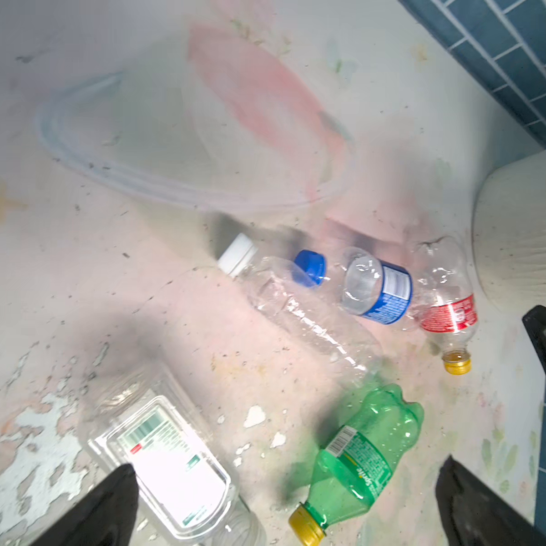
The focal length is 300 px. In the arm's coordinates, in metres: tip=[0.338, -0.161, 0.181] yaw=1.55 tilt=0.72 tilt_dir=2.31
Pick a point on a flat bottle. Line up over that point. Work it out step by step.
Flat bottle: pixel (169, 449)
Spot straight below the gripper: (165, 370)
Gap right in the image: about -0.009 m
Gap up in the image: about -0.031 m
Image right, in the arm's axes = (cos(yaw), sin(yaw)) = (cos(1.55), sin(1.55)) = (0.021, 1.000)
Image up, in the arm's axes = (-sin(yaw), cos(yaw)) = (-1.000, 0.021)
Move = gap right * image right + gap up * image up = -0.009 * (0.021, 1.000) + (-0.031) * (-1.000, 0.021) = (0.031, -0.010) m
Goal = tip + move = (0.338, -0.161) + (0.031, -0.010) = (0.369, -0.171) m
Length of the move = sqrt(0.031^2 + (-0.010)^2) = 0.033 m
Lined up before the move (within 0.02 m)? 0.033 >= 0.02, so no
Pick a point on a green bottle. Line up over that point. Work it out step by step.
Green bottle: pixel (362, 453)
Spot straight below the gripper: (165, 370)
Gap right in the image: about 0.158 m
Gap up in the image: about -0.079 m
Image right, in the arm's axes = (cos(yaw), sin(yaw)) = (cos(1.55), sin(1.55)) = (0.021, 1.000)
Image up, in the arm's axes = (-sin(yaw), cos(yaw)) = (-1.000, 0.021)
Move = gap right * image right + gap up * image up = 0.158 * (0.021, 1.000) + (-0.079) * (-1.000, 0.021) = (0.082, 0.156) m
Goal = tip + move = (0.338, -0.161) + (0.082, 0.156) = (0.420, -0.005) m
Length of the move = sqrt(0.082^2 + 0.156^2) = 0.176 m
Lined up before the move (within 0.02 m)? 0.176 >= 0.02, so no
